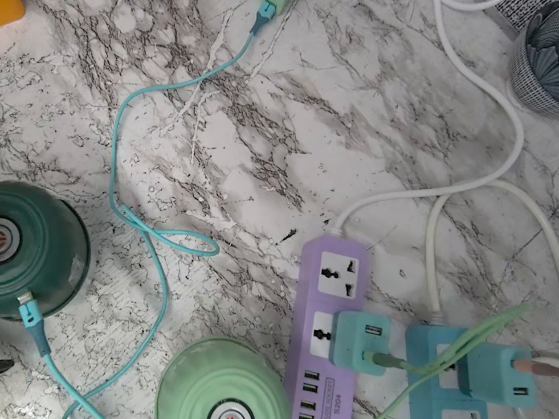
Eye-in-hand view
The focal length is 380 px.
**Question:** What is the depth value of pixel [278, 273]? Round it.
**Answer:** ~37 centimeters

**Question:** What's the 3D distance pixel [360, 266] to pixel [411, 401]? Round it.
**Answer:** ~12 centimeters

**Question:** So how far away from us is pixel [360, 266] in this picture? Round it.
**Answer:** ~36 centimeters

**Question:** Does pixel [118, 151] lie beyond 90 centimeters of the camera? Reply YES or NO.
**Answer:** NO

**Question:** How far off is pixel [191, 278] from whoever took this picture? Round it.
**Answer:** ~34 centimeters

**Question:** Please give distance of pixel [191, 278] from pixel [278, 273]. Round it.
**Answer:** ~8 centimeters

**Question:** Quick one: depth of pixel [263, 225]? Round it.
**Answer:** ~37 centimeters

